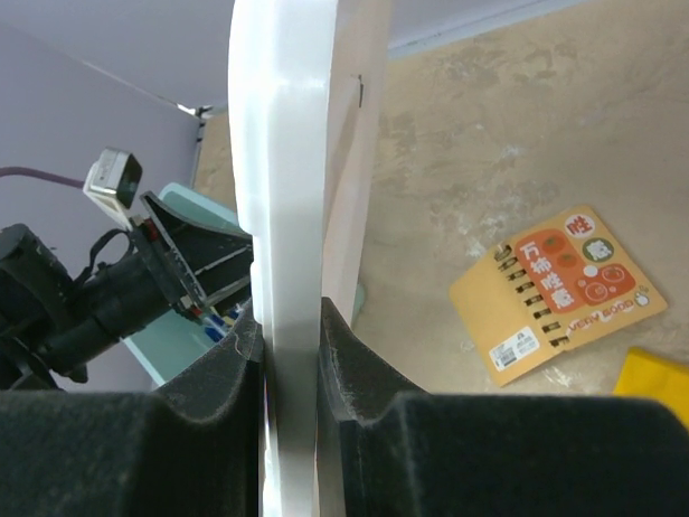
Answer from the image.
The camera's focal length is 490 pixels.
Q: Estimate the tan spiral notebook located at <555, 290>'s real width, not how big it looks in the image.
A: 14.2 centimeters
